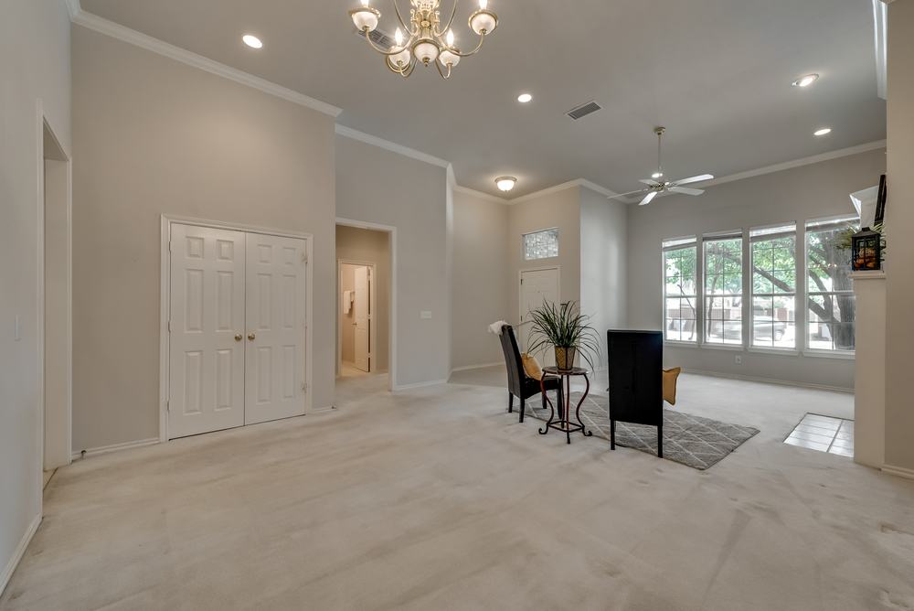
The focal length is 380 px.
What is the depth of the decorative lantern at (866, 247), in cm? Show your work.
Edge pixels: (866, 227), (866, 271)
Physical span ~ 33.9 cm
Span in pixels = 271 - 227 = 44 px
Depth = focal length * physical span / span in pixels = 380 * 33.9 / 44 = 292.8 cm
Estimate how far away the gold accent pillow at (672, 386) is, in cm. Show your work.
Edge pixels: (675, 366), (669, 404)
Physical span ~ 37.4 cm
Span in pixels = sqrt((675 - 669)**2 + (404 - 366)**2) = 38 px
Depth = focal length * physical span / span in pixels = 380 * 37.4 / 38 = 374.0 cm
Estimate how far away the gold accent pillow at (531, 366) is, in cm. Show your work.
Edge pixels: (528, 353), (537, 380)
Physical span ~ 31.6 cm
Span in pixels = sqrt((537 - 528)**2 + (380 - 353)**2) = 28 px
Depth = focal length * physical span / span in pixels = 380 * 31.6 / 28 = 428.9 cm
